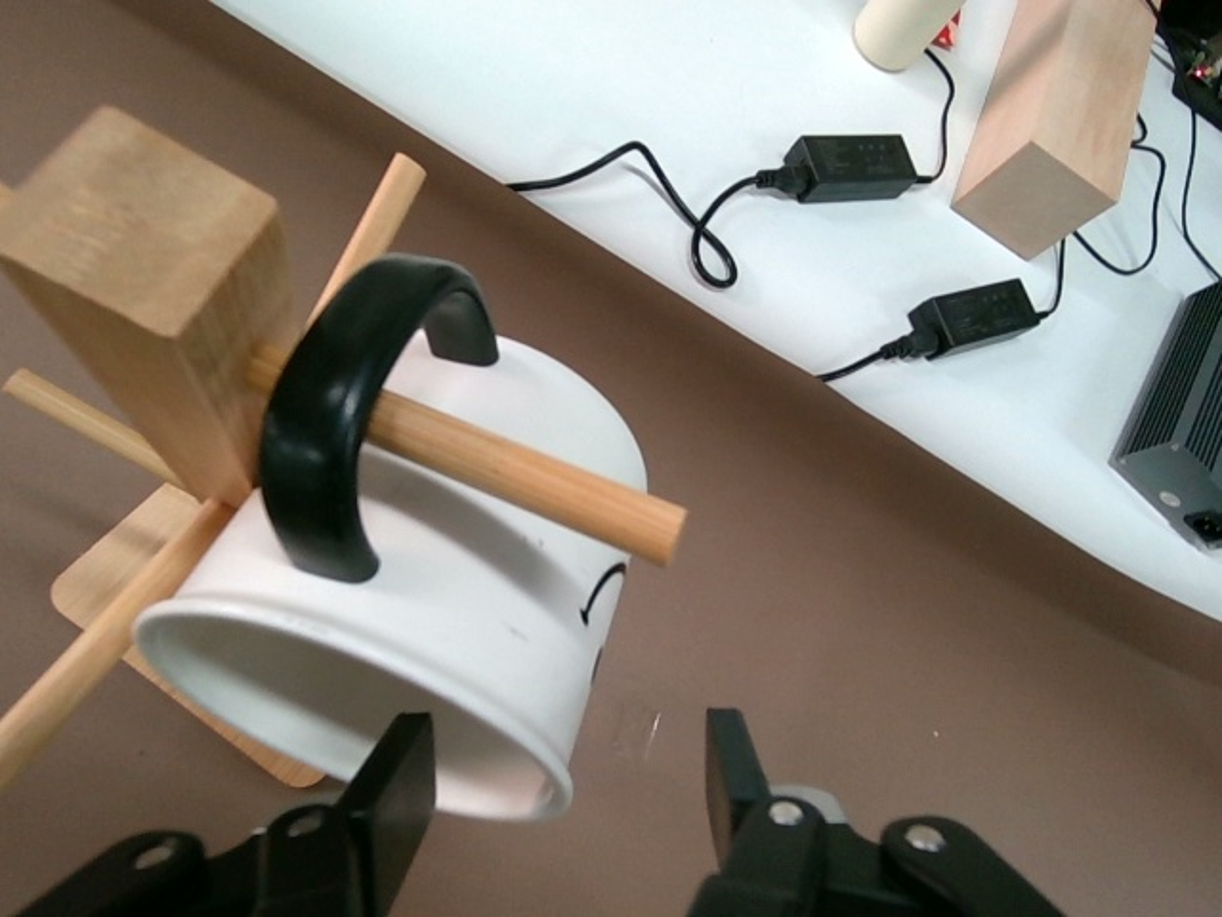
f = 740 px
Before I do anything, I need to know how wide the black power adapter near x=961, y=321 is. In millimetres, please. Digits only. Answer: 46
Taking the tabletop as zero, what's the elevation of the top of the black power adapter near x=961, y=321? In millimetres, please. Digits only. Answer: 26
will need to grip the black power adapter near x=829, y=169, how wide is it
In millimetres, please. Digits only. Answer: 51
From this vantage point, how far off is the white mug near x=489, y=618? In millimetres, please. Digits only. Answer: 134
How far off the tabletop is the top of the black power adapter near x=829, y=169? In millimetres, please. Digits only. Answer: 26
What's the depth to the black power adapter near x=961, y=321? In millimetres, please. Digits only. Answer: 589
